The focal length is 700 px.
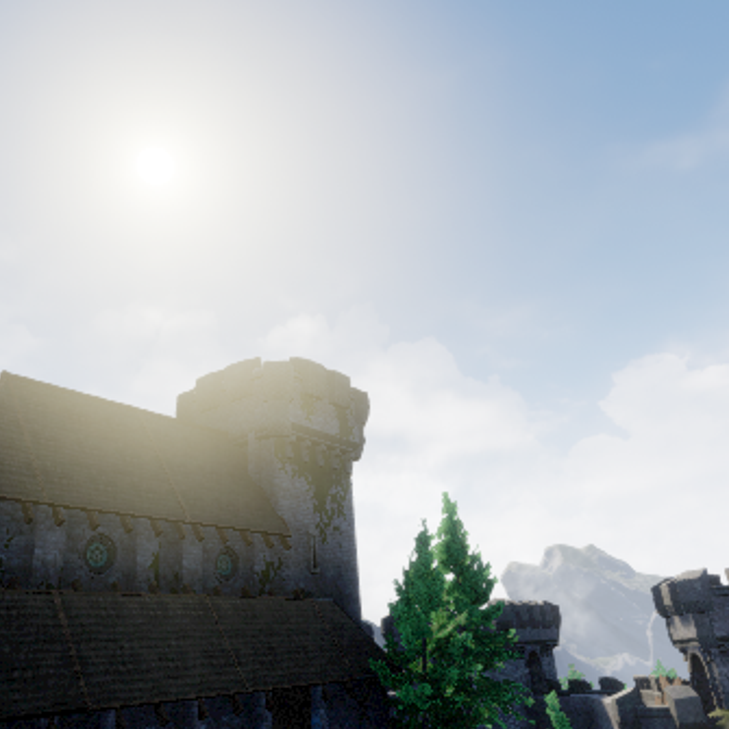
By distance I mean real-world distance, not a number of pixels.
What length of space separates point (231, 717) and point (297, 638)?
183 inches

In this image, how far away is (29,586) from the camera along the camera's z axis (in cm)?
2115

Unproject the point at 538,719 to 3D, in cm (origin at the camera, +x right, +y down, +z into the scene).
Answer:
(1273, 2671, 5199)

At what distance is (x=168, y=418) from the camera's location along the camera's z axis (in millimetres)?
31652

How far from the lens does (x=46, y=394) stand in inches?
1050

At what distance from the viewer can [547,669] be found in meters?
58.2

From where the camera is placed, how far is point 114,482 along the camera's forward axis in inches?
996

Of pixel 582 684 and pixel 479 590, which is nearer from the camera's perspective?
pixel 479 590

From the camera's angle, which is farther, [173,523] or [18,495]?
[173,523]

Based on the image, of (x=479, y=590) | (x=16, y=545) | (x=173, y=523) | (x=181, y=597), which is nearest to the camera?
(x=16, y=545)

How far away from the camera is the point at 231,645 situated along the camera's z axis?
23.9 metres

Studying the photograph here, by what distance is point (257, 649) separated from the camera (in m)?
24.7

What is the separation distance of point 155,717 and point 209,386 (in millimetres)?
17932

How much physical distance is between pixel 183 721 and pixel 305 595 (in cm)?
1030

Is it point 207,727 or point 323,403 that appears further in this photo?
point 323,403

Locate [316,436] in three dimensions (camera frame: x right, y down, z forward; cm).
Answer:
(-253, 387, 3491)

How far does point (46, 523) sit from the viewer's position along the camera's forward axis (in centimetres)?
2215

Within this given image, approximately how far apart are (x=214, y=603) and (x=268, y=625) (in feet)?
8.08

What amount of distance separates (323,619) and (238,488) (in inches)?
267

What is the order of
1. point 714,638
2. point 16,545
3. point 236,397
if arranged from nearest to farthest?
1. point 16,545
2. point 236,397
3. point 714,638

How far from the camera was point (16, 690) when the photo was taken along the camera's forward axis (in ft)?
56.2

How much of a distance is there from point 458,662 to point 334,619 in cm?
541

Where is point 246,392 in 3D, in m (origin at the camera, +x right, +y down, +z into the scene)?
(-5.92, 1.65, 34.16)
